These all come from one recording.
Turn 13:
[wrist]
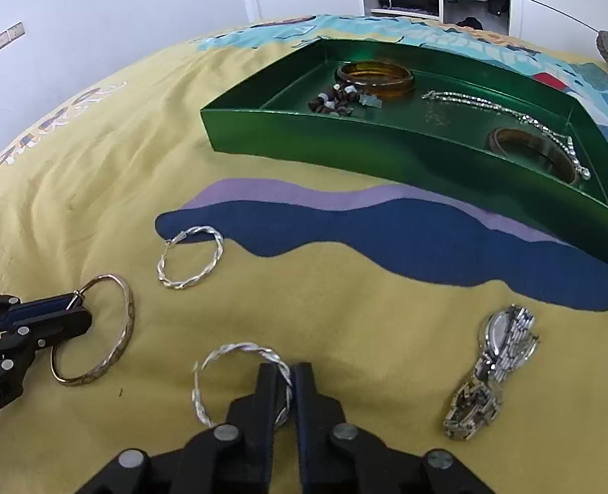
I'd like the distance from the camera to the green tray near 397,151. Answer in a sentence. Measured from the camera, the green tray near 397,151 is 15.1cm away.
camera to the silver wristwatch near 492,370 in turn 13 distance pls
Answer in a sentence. The distance from the camera to the silver wristwatch near 492,370 in turn 13 comes out to 9.4cm.
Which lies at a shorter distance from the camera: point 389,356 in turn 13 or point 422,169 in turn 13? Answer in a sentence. When point 389,356 in turn 13 and point 422,169 in turn 13 are compared by distance to the camera, the closer is point 389,356 in turn 13.
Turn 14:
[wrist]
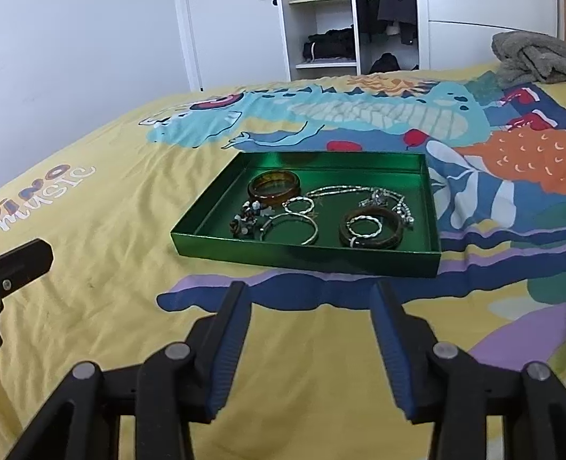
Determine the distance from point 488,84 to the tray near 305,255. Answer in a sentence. The segment joining point 488,84 and the tray near 305,255 has a length of 85.1cm.
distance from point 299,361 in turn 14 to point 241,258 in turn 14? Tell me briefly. Straight-line distance, point 299,361 in turn 14 to point 241,258 in turn 14: 14.1cm.
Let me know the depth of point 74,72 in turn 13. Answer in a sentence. The distance from the camera to point 74,72 in turn 13 is 112.8cm.
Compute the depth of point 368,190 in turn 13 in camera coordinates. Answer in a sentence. Point 368,190 in turn 13 sits 15.8cm from the camera.
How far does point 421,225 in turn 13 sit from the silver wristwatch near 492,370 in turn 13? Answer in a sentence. From the silver wristwatch near 492,370 in turn 13 to point 421,225 in turn 13 it is 7.3cm.
